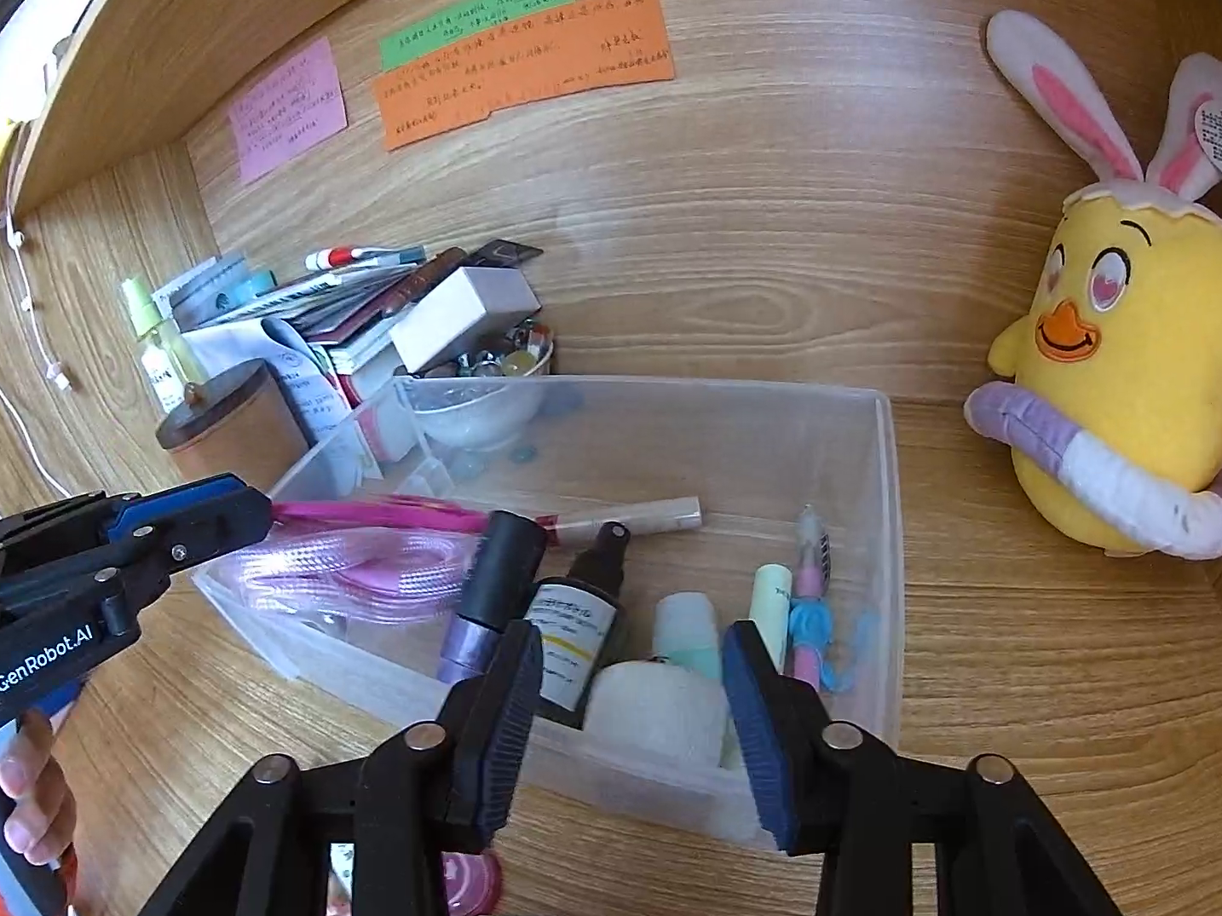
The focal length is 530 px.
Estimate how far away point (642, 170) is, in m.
0.265
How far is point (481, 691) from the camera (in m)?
0.085
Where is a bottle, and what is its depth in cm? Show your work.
Pixel: (574, 609)
Endpoints: (531, 602), (613, 631)
Span in the image = √((613 - 531)² + (631 - 602)²) = 87 px
Actual span ≈ 3.0 cm
Depth = focal length · actual span / span in the image = 530 · 3.0 / 87 = 18.3 cm
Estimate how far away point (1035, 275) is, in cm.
22.2
